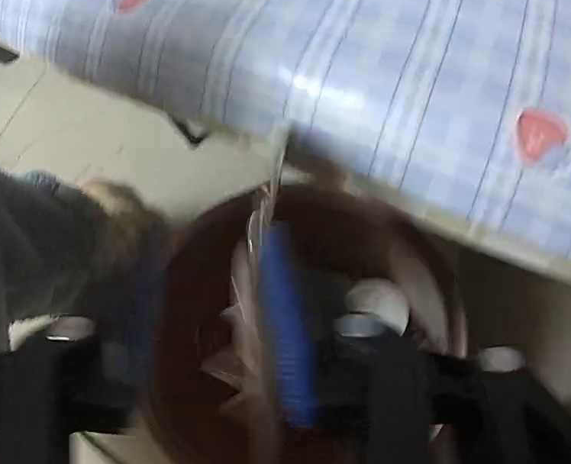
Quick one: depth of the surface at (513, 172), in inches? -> ~7.4 inches
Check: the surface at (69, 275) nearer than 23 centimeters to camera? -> No
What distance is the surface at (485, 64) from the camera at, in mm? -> ~199 millimeters
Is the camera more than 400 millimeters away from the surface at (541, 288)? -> Yes
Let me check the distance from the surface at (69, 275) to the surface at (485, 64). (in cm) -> ~43.5 centimeters
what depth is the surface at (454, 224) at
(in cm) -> ~20.3 centimeters
